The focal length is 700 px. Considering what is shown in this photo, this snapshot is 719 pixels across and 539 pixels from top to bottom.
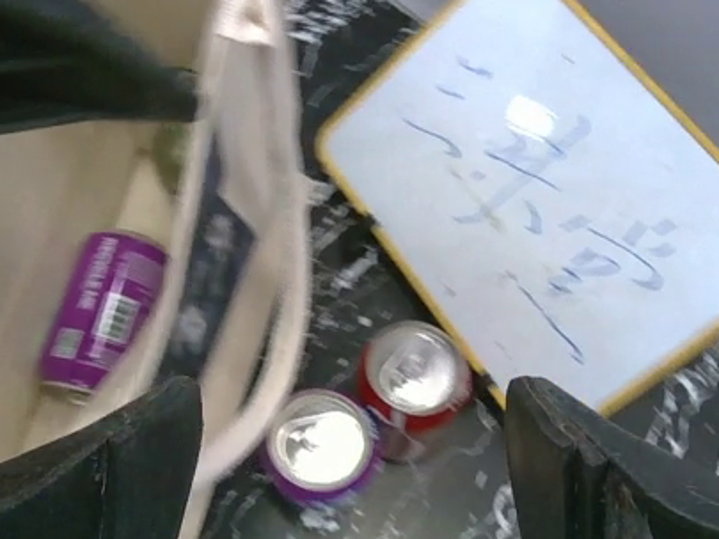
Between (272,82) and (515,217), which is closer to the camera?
(272,82)

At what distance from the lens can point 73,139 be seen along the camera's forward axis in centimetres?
48.7

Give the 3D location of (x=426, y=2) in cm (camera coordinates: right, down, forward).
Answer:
(6.2, -24.4, 65.1)

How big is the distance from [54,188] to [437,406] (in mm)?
294

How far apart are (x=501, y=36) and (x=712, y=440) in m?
0.331

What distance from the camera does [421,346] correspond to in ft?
1.311

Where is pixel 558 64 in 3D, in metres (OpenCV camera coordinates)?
(0.137, -0.140, 0.480)

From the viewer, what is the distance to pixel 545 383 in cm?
13.4

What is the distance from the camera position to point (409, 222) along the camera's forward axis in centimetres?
51.9

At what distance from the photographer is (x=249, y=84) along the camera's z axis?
303 millimetres

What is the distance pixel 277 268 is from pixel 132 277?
0.117m

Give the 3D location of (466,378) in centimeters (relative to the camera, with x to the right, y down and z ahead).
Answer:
(6.1, 6.2, 39.5)

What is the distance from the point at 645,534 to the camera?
2.97 inches

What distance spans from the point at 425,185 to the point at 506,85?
0.295 feet

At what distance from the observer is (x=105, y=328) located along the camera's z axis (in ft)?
1.485

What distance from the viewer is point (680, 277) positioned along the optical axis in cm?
43.0

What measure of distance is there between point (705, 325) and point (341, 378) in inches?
9.76

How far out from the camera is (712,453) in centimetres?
48.8

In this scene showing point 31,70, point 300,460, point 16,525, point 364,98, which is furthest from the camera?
point 364,98

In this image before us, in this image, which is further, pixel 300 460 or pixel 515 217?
pixel 515 217

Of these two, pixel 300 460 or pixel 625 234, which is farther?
pixel 625 234

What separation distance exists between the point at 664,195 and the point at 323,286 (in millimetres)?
251

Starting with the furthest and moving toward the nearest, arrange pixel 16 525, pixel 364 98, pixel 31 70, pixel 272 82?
pixel 364 98, pixel 272 82, pixel 31 70, pixel 16 525
